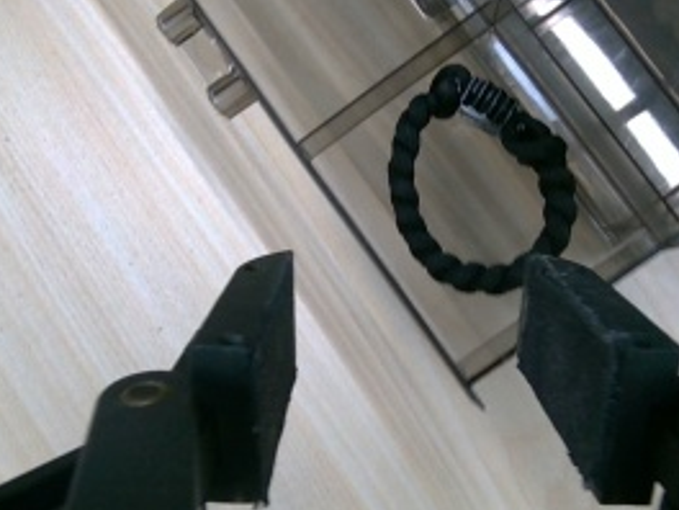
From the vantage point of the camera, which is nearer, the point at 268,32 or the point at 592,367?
the point at 592,367

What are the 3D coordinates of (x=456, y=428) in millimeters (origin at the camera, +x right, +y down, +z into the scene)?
(40, 59, 186)

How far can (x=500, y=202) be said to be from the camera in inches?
7.49

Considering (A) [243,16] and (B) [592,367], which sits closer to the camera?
(B) [592,367]

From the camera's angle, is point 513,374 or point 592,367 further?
point 513,374

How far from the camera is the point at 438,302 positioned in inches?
7.47

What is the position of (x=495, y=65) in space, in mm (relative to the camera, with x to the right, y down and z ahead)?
(54, -66, 193)

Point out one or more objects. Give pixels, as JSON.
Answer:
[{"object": "black braided ring", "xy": [479, 179]}]

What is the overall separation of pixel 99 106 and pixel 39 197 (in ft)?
0.129

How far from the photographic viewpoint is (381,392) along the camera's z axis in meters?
0.189

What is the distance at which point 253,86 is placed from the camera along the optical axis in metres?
0.202

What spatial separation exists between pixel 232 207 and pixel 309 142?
35mm

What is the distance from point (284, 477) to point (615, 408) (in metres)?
0.142

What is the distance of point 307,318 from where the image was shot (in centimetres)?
19.3

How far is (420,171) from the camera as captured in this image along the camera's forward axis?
19.4 cm

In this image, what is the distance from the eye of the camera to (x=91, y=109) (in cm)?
20.8

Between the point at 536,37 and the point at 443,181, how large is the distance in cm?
6.0

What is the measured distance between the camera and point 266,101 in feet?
0.660
